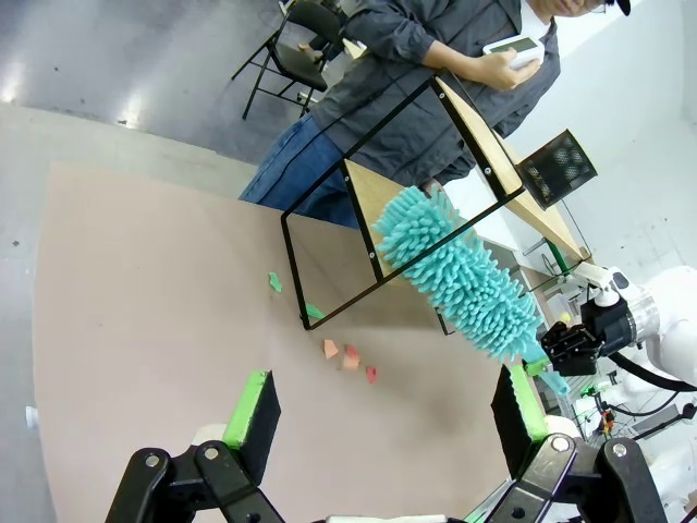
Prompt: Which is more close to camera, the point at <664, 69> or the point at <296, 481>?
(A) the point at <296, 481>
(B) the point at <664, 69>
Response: A

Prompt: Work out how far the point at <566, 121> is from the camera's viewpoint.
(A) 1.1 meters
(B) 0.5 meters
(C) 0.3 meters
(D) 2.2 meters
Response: D

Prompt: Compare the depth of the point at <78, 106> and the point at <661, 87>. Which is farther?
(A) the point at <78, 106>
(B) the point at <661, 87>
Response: B

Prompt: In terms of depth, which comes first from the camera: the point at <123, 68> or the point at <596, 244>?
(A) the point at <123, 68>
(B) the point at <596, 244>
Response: A

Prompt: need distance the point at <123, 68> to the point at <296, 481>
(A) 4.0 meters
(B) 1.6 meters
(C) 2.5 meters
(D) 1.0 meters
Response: C

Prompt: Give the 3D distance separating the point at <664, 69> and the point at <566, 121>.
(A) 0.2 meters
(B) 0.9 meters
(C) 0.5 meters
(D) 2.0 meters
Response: B

